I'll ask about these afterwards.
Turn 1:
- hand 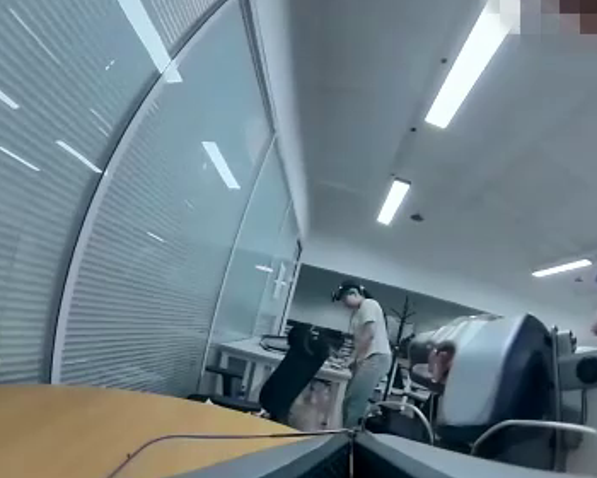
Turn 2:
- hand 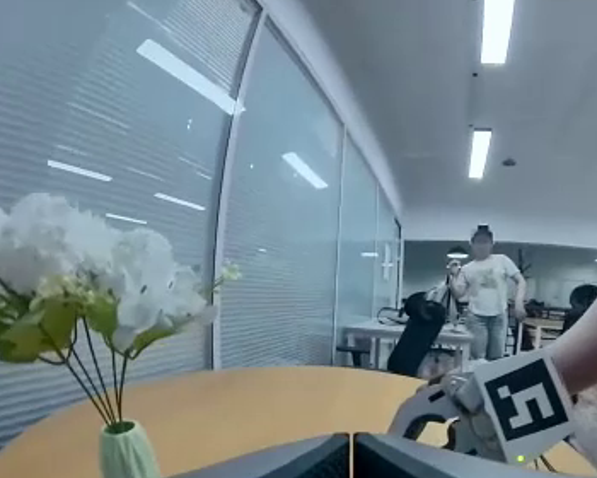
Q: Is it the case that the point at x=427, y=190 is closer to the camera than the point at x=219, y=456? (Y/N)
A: N
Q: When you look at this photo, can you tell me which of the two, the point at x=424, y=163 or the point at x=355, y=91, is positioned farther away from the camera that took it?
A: the point at x=424, y=163
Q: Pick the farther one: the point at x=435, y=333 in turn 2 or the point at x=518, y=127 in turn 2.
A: the point at x=518, y=127 in turn 2
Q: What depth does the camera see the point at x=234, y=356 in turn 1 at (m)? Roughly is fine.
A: approx. 1.8m
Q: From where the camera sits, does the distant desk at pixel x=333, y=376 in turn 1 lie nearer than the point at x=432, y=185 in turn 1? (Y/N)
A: Y
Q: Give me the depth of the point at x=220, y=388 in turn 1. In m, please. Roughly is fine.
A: approx. 1.9m
